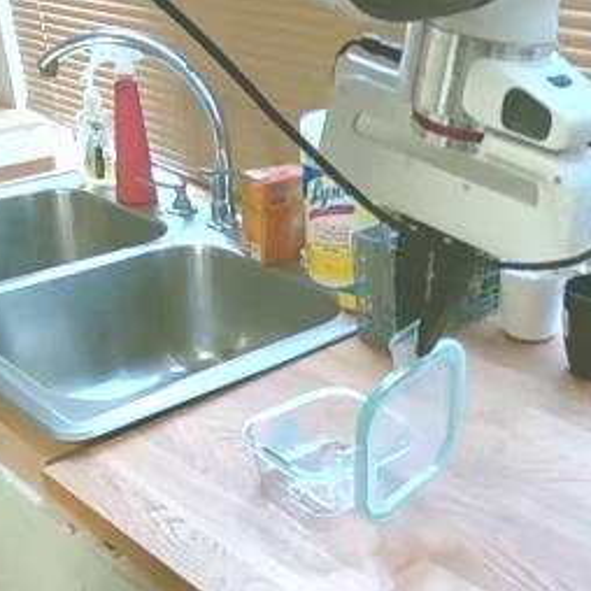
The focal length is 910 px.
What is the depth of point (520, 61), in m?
0.501
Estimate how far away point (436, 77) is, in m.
0.510
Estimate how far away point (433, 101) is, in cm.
51.7
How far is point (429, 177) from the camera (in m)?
0.570
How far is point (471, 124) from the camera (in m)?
0.530
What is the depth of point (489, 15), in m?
0.485
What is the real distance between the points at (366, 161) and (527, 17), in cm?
14.8
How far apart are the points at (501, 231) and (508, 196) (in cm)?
2.2
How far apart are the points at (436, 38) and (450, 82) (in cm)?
2.4
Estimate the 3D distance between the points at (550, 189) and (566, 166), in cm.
2.0
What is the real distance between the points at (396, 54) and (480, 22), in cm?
9.3
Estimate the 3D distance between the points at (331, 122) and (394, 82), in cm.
5.8
